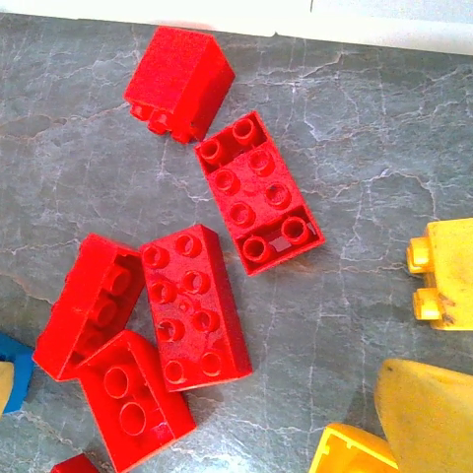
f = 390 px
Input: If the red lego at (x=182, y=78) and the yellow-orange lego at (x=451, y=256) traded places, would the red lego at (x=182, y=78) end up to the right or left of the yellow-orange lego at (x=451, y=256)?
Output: right
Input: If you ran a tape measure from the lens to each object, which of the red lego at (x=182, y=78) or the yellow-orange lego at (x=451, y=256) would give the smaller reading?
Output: the yellow-orange lego
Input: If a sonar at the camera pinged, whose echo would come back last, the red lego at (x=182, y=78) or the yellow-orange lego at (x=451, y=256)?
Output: the red lego
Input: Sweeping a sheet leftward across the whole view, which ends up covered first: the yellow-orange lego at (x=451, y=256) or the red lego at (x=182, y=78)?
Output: the yellow-orange lego
